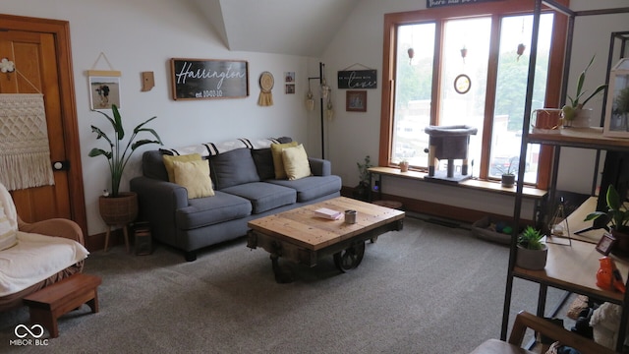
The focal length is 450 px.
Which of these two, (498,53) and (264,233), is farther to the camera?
(498,53)

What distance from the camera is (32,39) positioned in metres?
3.63

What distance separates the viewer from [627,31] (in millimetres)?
3518

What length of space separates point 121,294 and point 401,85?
12.5 feet

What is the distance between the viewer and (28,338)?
8.87 ft

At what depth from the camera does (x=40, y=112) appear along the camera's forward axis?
3.73m

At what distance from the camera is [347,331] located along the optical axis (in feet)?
9.22

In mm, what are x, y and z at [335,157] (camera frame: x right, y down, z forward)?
(289, -262, 6160)

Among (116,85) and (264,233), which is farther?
(116,85)

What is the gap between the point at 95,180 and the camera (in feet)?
13.6

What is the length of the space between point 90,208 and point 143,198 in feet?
1.60

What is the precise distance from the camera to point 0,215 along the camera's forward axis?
9.96ft

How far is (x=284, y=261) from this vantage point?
12.8ft

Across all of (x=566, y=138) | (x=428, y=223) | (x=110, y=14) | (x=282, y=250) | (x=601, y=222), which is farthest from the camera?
(x=428, y=223)

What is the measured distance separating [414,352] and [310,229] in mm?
1223

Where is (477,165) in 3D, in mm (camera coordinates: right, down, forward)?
(1794, -125, 4973)

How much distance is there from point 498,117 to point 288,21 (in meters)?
2.55

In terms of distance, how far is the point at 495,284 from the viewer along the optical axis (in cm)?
346

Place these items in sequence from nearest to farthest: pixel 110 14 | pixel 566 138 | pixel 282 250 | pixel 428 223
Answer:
1. pixel 566 138
2. pixel 282 250
3. pixel 110 14
4. pixel 428 223

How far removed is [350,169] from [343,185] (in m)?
0.26

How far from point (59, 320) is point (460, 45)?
14.7ft

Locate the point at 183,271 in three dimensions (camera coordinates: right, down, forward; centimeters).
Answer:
(-107, 78, 369)

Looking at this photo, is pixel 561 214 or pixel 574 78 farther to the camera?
pixel 574 78
